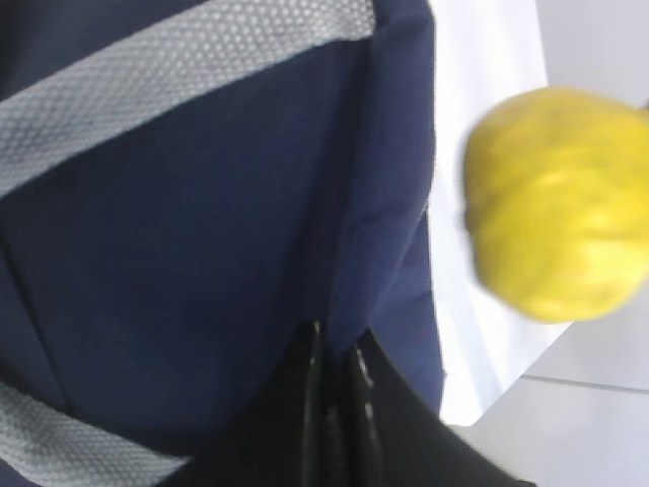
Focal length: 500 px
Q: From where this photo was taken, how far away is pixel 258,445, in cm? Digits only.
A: 7.0
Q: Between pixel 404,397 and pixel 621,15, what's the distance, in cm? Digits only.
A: 82.5
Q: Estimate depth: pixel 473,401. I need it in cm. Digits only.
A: 56.5
